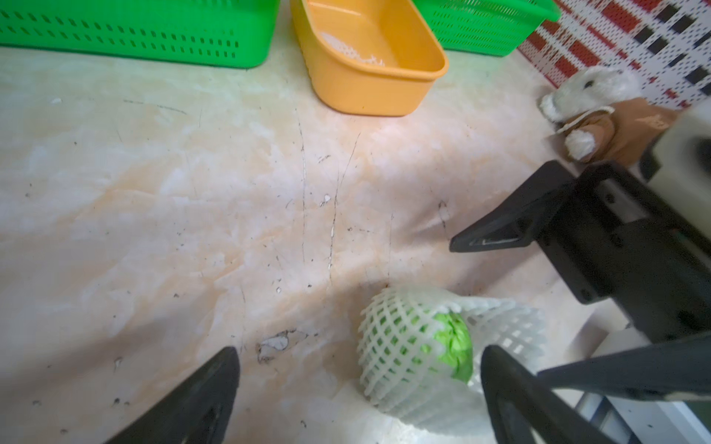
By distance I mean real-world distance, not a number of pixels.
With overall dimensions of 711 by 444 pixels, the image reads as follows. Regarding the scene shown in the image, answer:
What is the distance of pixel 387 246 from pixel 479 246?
0.08 m

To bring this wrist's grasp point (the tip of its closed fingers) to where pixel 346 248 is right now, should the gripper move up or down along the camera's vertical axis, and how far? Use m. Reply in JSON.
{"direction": "up", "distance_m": 0.027}

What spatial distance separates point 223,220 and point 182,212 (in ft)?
0.09

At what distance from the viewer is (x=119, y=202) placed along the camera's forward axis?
0.18m

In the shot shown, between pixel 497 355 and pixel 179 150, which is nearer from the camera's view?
pixel 497 355

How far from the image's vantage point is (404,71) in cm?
25.2

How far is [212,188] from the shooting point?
0.20 m

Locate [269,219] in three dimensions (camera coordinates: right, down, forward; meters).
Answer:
(-0.073, 0.000, 0.205)

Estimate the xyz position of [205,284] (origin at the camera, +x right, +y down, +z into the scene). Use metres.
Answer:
(-0.105, 0.041, 0.169)

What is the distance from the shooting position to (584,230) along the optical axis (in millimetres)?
166

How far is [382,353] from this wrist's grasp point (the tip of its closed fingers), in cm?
4.3

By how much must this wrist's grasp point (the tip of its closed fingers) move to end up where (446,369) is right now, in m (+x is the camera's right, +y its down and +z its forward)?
(0.042, 0.017, 0.025)

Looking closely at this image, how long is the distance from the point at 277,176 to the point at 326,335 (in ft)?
0.44

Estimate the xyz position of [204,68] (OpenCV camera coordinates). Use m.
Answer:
(-0.161, -0.148, 0.260)

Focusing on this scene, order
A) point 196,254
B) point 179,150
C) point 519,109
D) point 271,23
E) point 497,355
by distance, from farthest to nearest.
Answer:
point 519,109, point 271,23, point 179,150, point 196,254, point 497,355

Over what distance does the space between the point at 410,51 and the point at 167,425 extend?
40.4cm

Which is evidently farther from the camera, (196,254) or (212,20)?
(212,20)

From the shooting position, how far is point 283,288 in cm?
18.4

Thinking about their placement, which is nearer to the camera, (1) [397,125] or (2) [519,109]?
(1) [397,125]

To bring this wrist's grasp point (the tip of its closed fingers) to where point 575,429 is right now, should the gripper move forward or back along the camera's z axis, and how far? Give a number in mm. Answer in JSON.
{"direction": "back", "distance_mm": 37}

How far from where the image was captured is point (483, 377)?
0.306ft

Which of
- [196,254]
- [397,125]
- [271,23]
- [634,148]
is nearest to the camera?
[196,254]

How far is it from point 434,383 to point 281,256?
5.13 inches

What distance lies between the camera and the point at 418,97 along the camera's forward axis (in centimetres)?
29.4

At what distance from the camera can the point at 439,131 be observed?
337 millimetres

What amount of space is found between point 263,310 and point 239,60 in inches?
9.42

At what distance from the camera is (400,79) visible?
26.0cm
